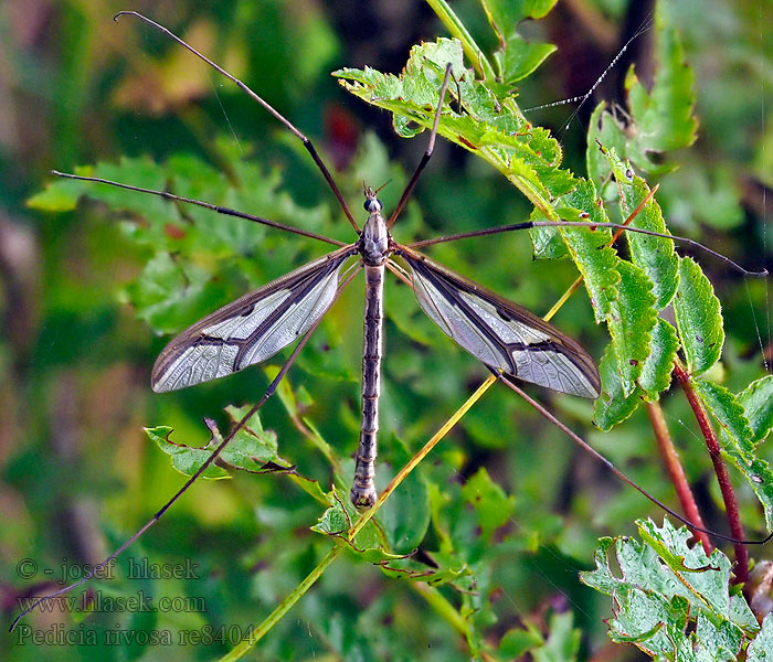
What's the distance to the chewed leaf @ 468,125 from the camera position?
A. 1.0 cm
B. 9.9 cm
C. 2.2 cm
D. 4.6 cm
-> B
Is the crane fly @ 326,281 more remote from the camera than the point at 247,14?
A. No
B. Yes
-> A
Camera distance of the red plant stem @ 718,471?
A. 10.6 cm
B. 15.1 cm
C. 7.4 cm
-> A
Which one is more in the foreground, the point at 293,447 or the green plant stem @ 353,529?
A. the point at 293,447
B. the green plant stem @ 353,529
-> B
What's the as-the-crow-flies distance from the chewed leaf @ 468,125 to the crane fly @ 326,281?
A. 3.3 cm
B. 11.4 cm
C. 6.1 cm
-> A
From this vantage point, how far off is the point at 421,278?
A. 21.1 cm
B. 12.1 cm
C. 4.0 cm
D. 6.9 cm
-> B
